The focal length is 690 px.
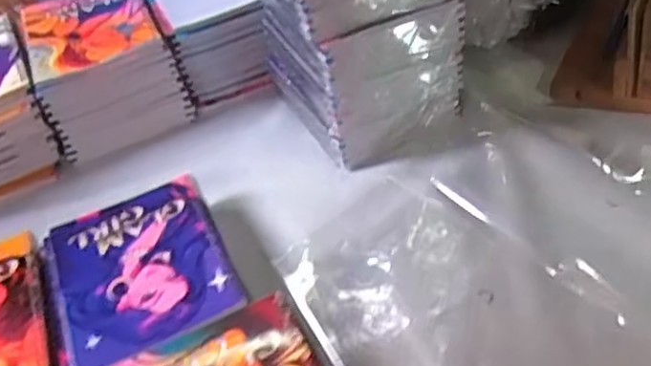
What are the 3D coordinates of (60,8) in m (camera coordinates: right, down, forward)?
(-0.332, -0.221, 0.887)

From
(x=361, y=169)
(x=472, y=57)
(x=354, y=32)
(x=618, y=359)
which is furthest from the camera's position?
(x=472, y=57)

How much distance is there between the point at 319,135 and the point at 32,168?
0.330 meters

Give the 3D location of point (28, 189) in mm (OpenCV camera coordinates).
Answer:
(-340, 7, 817)

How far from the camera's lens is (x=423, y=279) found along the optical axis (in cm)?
62.6

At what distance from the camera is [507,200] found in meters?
0.672

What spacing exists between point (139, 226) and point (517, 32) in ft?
1.641

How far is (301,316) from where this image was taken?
0.588m

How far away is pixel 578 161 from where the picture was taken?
68.4 centimetres

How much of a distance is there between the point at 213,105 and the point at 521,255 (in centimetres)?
44.5

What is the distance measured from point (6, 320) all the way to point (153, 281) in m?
0.130

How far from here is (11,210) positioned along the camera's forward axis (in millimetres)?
816

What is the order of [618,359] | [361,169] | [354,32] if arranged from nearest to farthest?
1. [618,359]
2. [354,32]
3. [361,169]

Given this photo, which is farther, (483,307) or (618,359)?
(483,307)

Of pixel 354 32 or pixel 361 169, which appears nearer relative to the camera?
pixel 354 32

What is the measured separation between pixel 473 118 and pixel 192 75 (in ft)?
1.143

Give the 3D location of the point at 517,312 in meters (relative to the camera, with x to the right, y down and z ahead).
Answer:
(0.165, 0.111, 0.588)

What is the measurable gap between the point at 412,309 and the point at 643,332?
0.189 meters

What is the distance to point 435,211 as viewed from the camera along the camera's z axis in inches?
26.66

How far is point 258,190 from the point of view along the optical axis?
735 mm

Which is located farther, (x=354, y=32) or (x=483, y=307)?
(x=354, y=32)

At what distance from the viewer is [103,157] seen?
2.748 ft

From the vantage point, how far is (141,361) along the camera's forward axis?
0.570 metres
